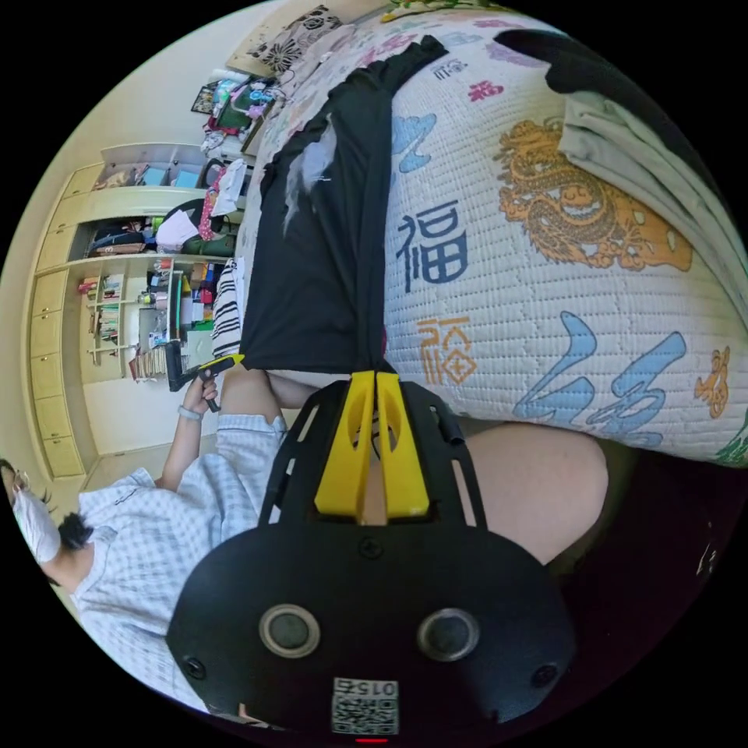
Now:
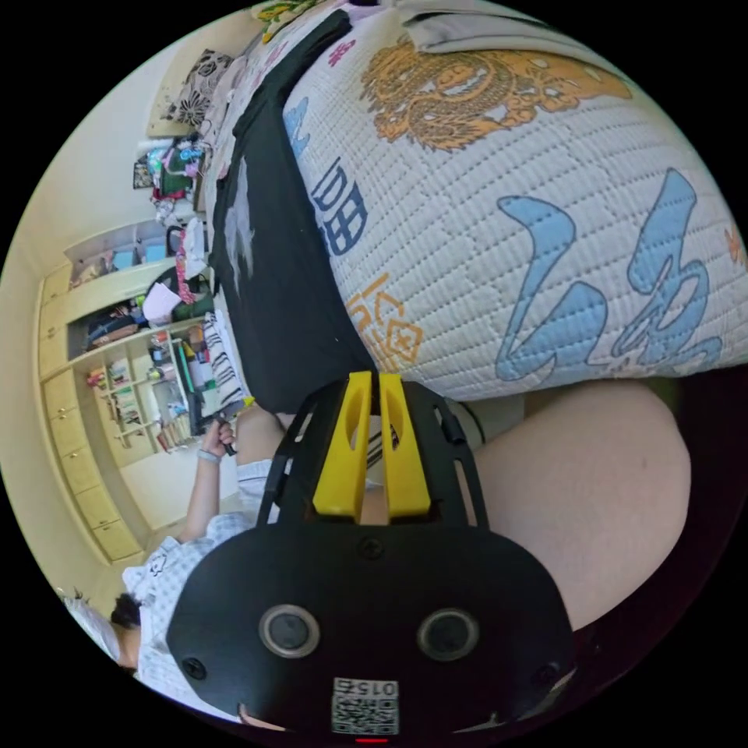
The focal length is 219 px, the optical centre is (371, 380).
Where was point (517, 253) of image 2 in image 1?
[558, 348]
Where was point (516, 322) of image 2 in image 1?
[540, 385]
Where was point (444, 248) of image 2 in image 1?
[517, 322]
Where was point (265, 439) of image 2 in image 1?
[257, 400]
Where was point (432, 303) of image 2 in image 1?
[493, 352]
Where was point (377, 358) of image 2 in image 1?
[427, 370]
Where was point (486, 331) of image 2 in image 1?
[520, 383]
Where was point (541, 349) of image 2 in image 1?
[548, 405]
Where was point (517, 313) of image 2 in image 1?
[543, 380]
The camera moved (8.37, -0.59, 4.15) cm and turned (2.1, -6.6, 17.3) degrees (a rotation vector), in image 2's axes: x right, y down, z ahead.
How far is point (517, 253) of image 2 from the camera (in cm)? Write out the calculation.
In image 1: (558, 348)
Lens distortion: too large to triangulate
Estimated depth ≈ 8.5 cm
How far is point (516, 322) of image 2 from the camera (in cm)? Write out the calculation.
In image 1: (540, 385)
Lens distortion: too large to triangulate
Estimated depth ≈ 10.2 cm
